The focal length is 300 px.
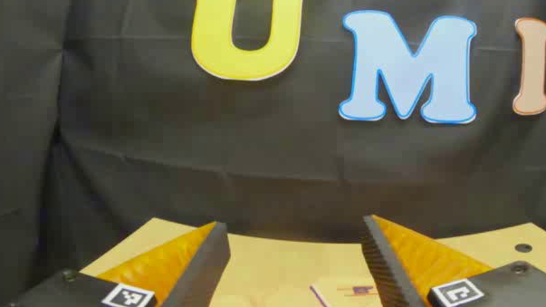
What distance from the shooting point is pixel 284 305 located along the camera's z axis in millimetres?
509

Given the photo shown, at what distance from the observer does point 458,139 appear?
0.694 m

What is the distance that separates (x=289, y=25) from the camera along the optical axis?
0.725 meters

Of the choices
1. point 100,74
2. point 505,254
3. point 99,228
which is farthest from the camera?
point 99,228

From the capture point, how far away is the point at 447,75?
0.670 m

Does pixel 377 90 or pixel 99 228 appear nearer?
pixel 377 90

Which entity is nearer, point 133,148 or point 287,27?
point 287,27

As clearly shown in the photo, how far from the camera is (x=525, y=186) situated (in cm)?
67.6

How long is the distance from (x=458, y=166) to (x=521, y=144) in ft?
0.802

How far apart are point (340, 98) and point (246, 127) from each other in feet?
0.888

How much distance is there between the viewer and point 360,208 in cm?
78.0

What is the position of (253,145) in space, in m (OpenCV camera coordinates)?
(-0.055, -0.024, 0.796)

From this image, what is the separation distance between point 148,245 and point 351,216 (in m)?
0.553

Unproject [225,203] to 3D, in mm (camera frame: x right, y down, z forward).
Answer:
(-141, 171, 843)

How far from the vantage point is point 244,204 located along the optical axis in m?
0.836

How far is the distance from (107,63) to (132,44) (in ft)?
0.392

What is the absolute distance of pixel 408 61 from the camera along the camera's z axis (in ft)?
2.247

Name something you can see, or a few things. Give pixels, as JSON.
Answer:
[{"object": "dark plate", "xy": [511, 306]}, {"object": "small square black-and-white marker", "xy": [128, 297]}]
